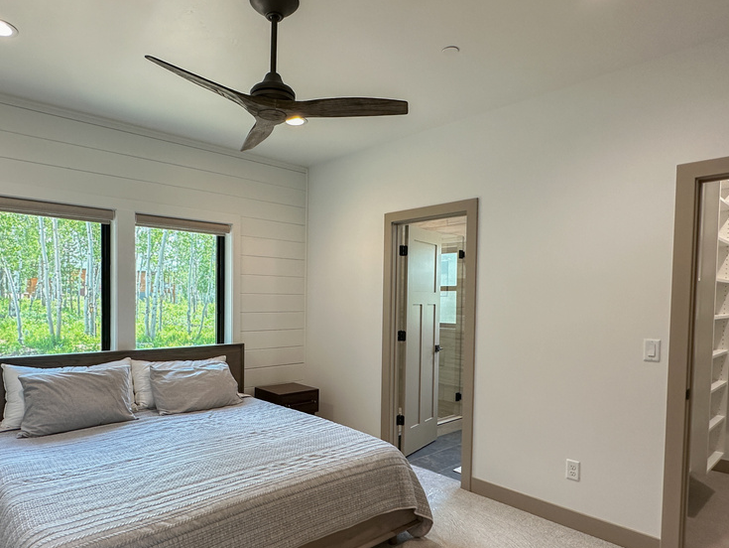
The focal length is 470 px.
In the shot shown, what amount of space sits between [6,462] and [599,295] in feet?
11.1

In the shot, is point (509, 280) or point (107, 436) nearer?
point (107, 436)

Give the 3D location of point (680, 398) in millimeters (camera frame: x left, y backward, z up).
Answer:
(-1670, -2618, -675)

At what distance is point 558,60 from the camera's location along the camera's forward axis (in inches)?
110

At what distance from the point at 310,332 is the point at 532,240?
2363mm

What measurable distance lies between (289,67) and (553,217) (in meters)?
1.87

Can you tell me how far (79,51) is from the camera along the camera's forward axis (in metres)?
2.56

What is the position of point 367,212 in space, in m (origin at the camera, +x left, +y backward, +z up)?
(-0.01, -4.26, 0.52)

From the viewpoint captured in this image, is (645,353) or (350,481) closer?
(350,481)

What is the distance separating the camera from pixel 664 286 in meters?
2.72

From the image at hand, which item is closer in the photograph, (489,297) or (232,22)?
(232,22)

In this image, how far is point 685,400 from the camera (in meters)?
2.61

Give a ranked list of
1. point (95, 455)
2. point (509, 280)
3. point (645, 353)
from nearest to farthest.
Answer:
point (95, 455) < point (645, 353) < point (509, 280)

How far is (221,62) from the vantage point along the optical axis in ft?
8.86

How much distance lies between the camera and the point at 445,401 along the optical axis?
17.4 feet

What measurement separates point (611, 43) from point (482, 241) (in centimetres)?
134

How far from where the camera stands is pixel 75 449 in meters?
2.38

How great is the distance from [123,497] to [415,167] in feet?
10.1

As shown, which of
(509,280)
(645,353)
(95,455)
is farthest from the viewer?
(509,280)

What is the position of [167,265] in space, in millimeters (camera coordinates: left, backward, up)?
(1682, -3895, 64)

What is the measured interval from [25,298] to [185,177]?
5.10 feet

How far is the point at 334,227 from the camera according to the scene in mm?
4562

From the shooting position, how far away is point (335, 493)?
2.23 meters
